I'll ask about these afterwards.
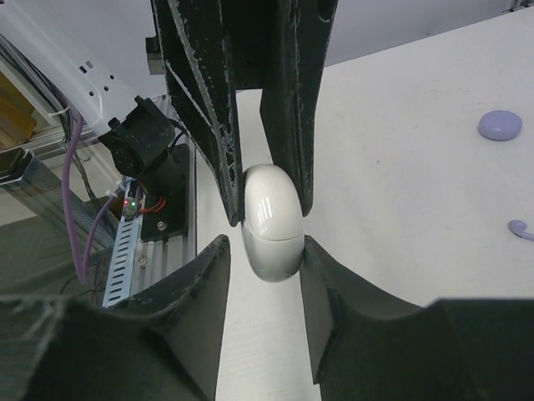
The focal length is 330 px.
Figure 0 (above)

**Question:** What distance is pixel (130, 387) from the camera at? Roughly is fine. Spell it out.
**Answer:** five centimetres

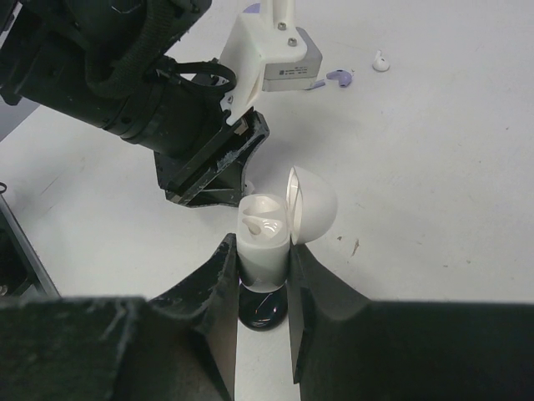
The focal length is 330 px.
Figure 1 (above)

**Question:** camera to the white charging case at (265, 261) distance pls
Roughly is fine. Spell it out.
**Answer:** twelve centimetres

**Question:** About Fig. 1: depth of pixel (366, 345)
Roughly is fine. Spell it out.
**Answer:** four centimetres

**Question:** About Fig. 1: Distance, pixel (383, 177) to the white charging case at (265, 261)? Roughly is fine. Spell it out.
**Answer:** twenty-two centimetres

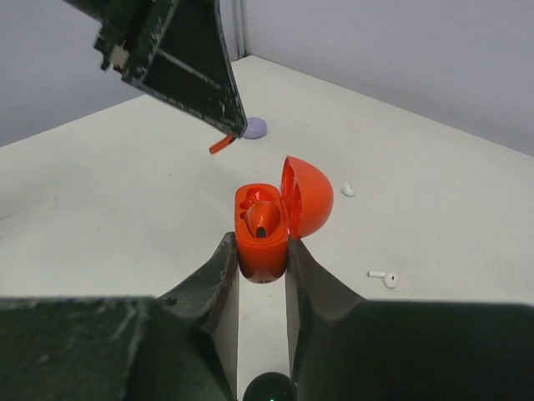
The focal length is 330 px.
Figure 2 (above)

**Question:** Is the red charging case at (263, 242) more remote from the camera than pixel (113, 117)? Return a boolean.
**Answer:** false

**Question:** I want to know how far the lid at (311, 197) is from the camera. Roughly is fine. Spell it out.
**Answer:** twelve centimetres

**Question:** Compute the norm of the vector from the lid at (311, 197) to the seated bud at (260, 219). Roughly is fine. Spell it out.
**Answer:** two centimetres

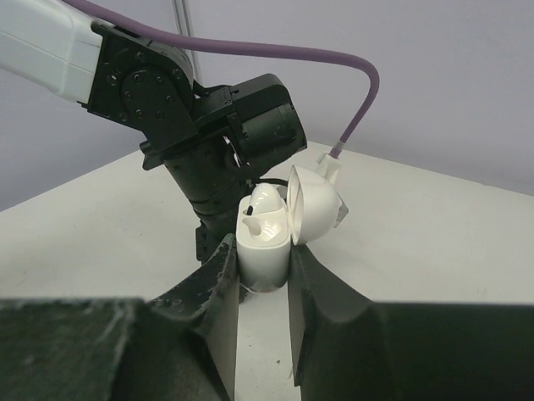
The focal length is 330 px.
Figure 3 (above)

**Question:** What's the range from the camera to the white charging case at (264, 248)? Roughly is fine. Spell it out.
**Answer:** eleven centimetres

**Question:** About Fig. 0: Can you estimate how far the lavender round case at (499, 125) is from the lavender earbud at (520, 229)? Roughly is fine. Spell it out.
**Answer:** sixteen centimetres

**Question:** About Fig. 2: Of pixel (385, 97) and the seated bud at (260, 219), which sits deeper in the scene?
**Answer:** pixel (385, 97)

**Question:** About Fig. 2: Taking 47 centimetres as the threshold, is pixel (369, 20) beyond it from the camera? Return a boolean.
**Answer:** true

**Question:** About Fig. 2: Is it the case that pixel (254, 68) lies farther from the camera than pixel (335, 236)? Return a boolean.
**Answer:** true

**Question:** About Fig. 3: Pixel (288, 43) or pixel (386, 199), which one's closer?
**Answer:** pixel (386, 199)

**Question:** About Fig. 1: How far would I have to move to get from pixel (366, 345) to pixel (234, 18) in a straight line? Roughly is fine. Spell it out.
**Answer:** fifty-seven centimetres

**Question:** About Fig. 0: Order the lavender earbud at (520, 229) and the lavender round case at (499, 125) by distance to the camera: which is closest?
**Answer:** the lavender earbud

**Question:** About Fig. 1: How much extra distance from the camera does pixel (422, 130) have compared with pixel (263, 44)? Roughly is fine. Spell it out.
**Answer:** eleven centimetres

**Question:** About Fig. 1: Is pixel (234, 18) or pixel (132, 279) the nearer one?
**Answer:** pixel (132, 279)

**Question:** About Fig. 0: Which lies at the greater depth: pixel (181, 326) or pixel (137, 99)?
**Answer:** pixel (137, 99)

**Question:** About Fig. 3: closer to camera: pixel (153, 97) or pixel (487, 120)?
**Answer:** pixel (153, 97)

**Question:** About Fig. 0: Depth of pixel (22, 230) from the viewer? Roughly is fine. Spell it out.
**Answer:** one hundred twelve centimetres

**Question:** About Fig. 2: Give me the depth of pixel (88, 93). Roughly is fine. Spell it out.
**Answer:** seventy-one centimetres

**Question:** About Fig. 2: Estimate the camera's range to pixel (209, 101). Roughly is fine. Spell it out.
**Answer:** twenty-one centimetres

